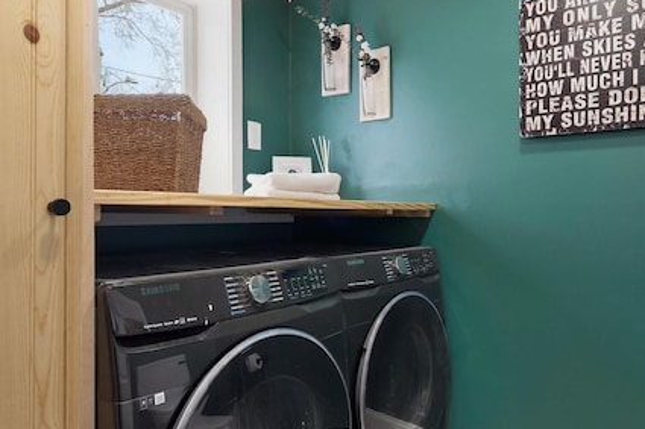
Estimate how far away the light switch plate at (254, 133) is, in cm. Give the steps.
Opposite edges: (254, 120), (254, 150)
True size ≈ 13.6 cm
Size in the image = 150 - 120 = 30 px
Focal length ≈ 530 px
Distance from the camera = focal length × true size / size in the image = 530 × 13.6 / 30 = 240.3 cm
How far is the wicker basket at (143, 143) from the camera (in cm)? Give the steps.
Opposite edges: (93, 142), (203, 142)
True size ≈ 26.6 cm
Size in the image = 203 - 93 = 110 px
Distance from the camera = focal length × true size / size in the image = 530 × 26.6 / 110 = 128.2 cm
